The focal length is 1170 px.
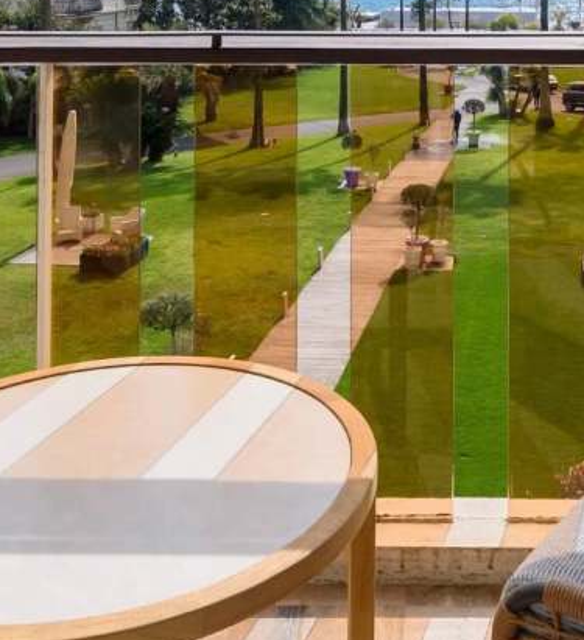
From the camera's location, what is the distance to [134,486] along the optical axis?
4.22 ft

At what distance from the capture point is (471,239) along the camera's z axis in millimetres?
21818

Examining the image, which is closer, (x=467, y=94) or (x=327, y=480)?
(x=327, y=480)

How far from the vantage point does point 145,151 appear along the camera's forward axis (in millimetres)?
2588

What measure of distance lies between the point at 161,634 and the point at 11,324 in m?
1.29

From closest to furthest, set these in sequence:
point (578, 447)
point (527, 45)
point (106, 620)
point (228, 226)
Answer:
1. point (106, 620)
2. point (527, 45)
3. point (578, 447)
4. point (228, 226)

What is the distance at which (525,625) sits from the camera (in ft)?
3.76

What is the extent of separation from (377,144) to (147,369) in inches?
393

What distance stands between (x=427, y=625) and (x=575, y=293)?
3.21 meters

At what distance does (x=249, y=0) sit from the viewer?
37228mm

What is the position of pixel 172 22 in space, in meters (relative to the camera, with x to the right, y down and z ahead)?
(-4.07, -10.06, 38.81)

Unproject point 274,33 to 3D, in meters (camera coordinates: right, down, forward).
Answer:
(-0.03, -0.43, 1.71)

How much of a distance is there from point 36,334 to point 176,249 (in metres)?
16.7

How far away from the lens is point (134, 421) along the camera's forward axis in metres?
1.45

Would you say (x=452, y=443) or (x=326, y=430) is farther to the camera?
(x=452, y=443)

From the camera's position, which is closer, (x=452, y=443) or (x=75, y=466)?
(x=75, y=466)

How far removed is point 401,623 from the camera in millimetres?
1752

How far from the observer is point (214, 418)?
144 cm

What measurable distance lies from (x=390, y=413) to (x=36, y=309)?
1227cm

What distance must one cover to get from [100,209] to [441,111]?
3.67 m

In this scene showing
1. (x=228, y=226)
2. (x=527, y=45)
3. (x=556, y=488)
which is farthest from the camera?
(x=228, y=226)

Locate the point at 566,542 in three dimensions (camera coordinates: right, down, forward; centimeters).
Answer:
(27, 22, 120)

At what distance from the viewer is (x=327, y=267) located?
53.2 feet
